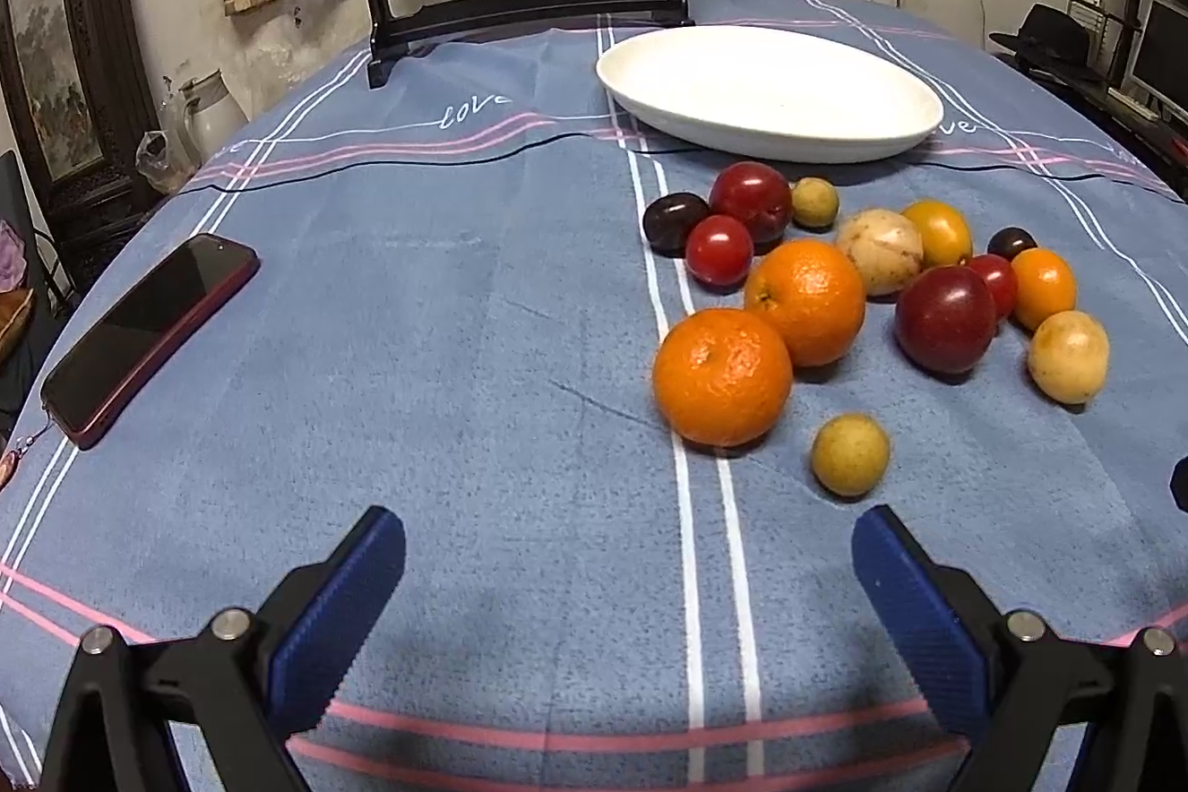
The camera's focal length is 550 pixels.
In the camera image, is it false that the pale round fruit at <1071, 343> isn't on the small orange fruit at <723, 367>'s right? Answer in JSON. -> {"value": "yes"}
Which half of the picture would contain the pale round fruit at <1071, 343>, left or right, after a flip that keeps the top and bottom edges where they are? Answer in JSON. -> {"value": "left"}
